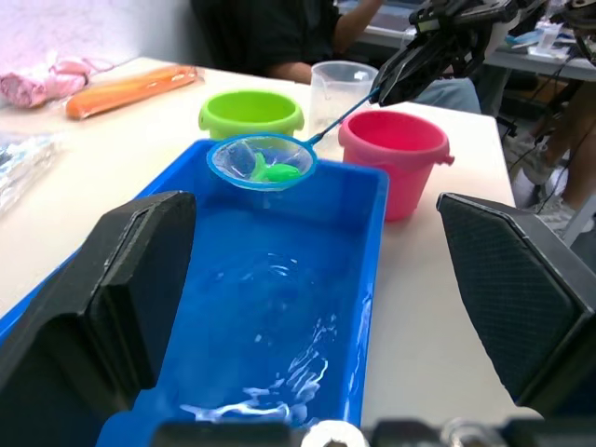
> Please tell me the depth of the surface at (348,388) as seen from the camera.
around 0.176 meters
> So how far away from us is the surface at (370,165) in this picture?
around 0.346 meters
> Which is at less depth: the surface at (141,88) or the surface at (95,285)?
the surface at (95,285)
> which one closer to camera, the surface at (416,66) or the surface at (418,186)?
the surface at (416,66)
> What distance is the surface at (440,37) from the camera at?
around 0.306 meters
> Find the real distance, not the image one, between the surface at (418,186) and the surface at (348,388).
around 0.247 meters
